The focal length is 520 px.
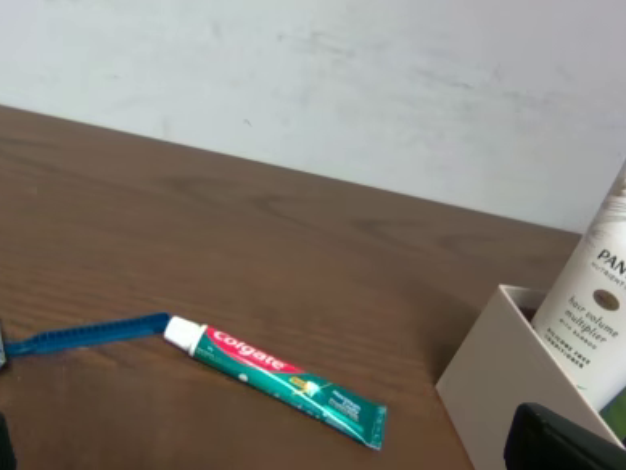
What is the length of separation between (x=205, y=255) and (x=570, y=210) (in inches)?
19.36

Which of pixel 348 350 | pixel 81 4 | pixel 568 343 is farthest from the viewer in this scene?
pixel 81 4

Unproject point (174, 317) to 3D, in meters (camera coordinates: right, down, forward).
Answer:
(-0.089, 0.053, 0.326)

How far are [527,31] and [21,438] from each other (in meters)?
0.585

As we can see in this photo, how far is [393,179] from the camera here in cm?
65.1

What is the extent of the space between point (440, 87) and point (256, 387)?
0.416m

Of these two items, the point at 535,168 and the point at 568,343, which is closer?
the point at 568,343

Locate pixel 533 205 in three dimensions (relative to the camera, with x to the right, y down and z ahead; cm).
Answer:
(27.1, -3.6, 68.9)

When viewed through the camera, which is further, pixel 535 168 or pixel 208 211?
pixel 535 168

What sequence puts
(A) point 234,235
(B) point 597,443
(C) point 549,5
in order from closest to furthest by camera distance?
1. (B) point 597,443
2. (A) point 234,235
3. (C) point 549,5

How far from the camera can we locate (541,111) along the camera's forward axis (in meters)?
0.624

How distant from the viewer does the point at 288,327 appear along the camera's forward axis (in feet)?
1.254

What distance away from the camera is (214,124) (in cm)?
59.2

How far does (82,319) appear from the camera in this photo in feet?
1.062

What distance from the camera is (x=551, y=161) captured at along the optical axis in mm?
659

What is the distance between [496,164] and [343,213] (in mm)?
211

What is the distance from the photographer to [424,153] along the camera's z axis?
2.089ft

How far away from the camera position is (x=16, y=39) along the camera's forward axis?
20.51 inches

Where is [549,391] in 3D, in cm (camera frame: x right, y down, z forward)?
(11.8, 8.0, 27.7)

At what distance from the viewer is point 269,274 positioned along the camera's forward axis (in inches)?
16.99

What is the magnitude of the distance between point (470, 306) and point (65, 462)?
14.19 inches

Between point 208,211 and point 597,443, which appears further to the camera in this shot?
point 208,211

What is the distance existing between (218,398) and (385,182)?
1.338ft
